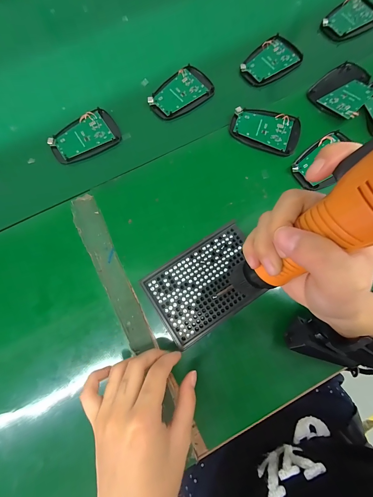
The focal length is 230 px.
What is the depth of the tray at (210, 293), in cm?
27.7
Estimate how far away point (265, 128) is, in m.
0.329
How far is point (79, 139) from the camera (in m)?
0.333
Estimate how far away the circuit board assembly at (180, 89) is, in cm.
35.1
